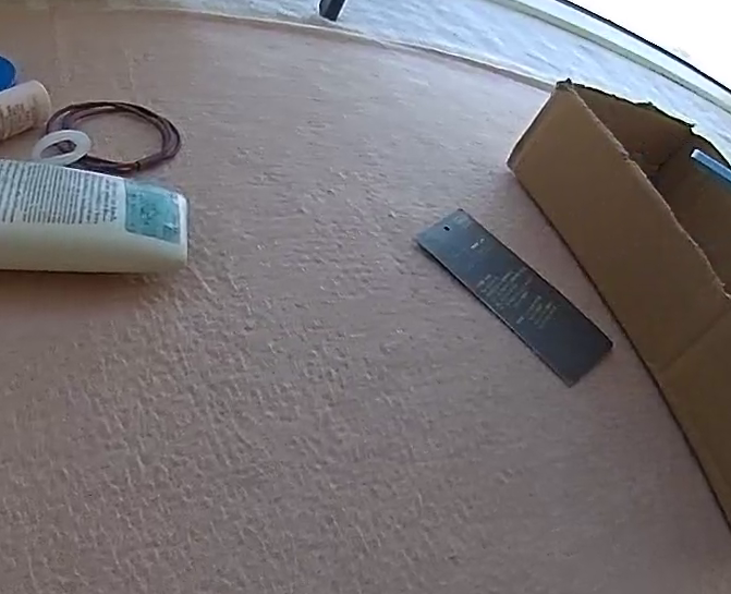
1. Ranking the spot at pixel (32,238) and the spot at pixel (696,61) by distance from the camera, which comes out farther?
spot at pixel (696,61)
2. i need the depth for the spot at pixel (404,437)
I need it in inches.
8.8
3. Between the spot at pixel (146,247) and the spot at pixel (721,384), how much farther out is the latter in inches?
2.7
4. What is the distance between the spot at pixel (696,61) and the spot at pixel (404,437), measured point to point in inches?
36.6
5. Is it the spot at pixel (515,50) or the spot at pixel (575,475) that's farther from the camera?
spot at pixel (515,50)
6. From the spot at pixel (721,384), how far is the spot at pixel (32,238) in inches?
11.3
